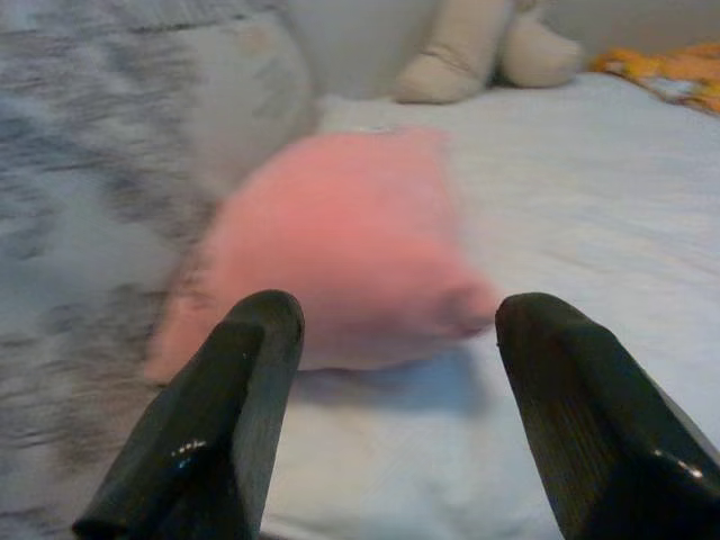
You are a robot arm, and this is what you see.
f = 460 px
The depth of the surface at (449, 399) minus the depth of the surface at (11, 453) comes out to 13.4 centimeters.
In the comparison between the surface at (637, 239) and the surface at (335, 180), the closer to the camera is the surface at (335, 180).
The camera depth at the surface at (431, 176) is 45.7 centimeters.
